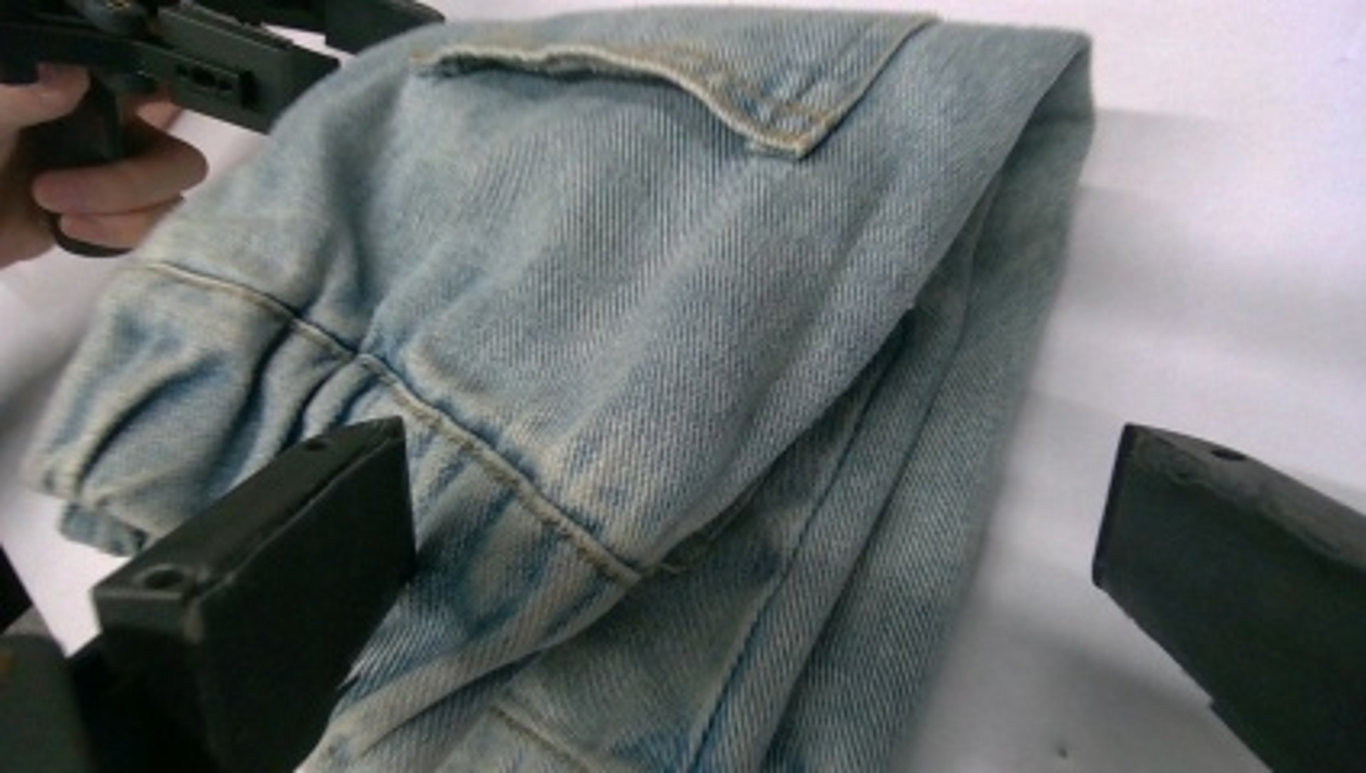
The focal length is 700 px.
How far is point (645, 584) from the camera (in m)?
0.114
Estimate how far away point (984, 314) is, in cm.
13.1
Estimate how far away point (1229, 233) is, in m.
0.123
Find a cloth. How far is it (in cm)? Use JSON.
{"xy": [645, 323], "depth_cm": 10.4}
